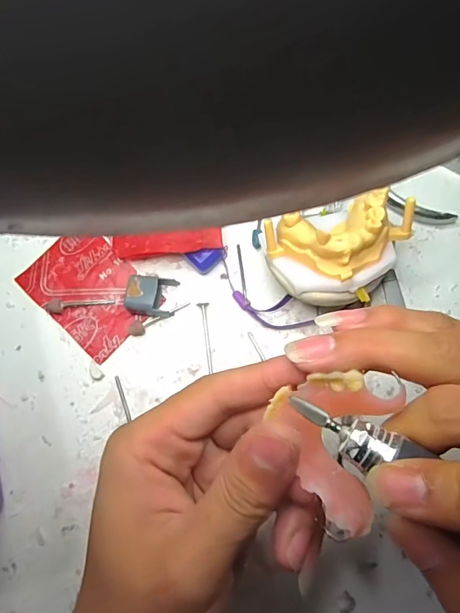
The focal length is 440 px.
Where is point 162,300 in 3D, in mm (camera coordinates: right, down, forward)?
(-44, -4, 283)

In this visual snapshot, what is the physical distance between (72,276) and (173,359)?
3.44 inches

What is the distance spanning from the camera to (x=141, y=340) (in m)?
0.278

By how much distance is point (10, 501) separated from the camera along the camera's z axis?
0.256 metres

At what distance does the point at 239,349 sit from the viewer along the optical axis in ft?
0.896

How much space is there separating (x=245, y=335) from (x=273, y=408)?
4.92 inches

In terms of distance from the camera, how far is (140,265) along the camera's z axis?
0.290m

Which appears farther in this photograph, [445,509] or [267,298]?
[267,298]

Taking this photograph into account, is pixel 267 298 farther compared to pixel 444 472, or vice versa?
pixel 267 298

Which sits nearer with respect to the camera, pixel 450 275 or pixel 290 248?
pixel 290 248

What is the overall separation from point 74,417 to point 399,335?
7.92 inches

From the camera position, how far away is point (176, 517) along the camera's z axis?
0.152 meters

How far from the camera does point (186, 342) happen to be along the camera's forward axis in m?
0.276

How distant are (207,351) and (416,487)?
0.550 feet

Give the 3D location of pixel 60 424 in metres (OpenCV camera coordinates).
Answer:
(-0.103, 0.072, 0.265)

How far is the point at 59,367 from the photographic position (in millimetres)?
276

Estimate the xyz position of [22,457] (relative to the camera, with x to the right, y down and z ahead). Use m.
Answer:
(-0.124, 0.090, 0.261)

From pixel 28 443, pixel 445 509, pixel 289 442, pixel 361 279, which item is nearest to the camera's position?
pixel 445 509

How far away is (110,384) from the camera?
270mm

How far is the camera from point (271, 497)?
0.471ft

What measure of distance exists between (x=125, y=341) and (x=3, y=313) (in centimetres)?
8.2

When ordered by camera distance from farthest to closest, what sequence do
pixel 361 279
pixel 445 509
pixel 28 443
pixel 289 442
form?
pixel 28 443, pixel 361 279, pixel 289 442, pixel 445 509

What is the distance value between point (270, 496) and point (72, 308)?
191 mm
